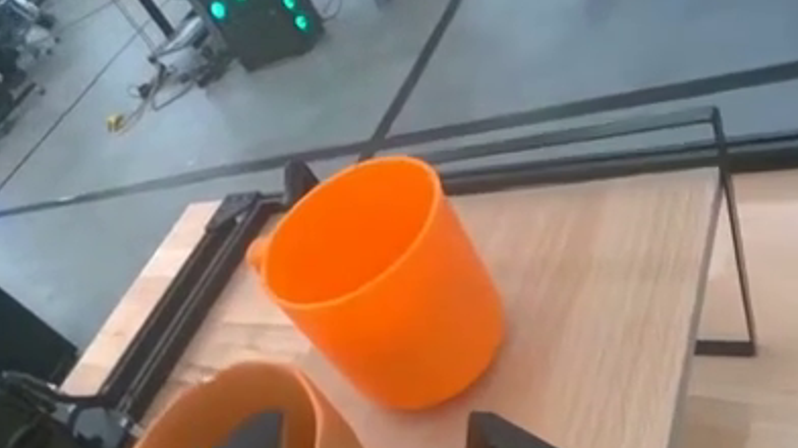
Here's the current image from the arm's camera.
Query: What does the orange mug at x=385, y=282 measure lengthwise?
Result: 12.0 centimetres.
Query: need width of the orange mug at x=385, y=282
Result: 8.4 centimetres.
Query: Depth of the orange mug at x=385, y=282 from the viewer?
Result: 25.6 centimetres.
